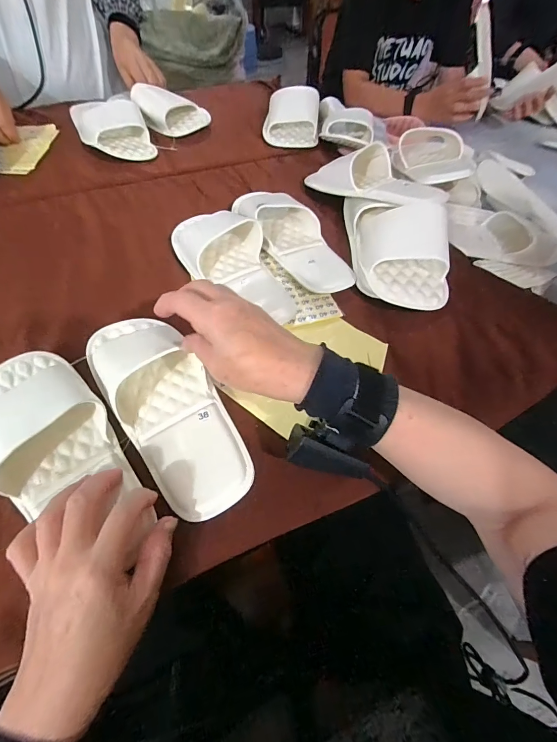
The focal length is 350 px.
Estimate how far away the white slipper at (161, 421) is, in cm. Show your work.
Edge pixels: (118, 321), (228, 510)
Real size across the line of sight ≈ 20.3 cm
Size in pixels = √((228 − 118)² + (510 − 321)²) = 219 px
Distance from the camera = focal length × real size / size in pixels = 350 × 20.3 / 219 = 32.4 cm
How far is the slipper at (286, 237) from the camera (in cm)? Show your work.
Edge pixels: (256, 192), (341, 291)
Real size across the line of sight ≈ 18.3 cm
Size in pixels = √((341 − 256)² + (291 − 192)²) = 130 px
Distance from the camera = focal length × real size / size in pixels = 350 × 18.3 / 130 = 49.3 cm
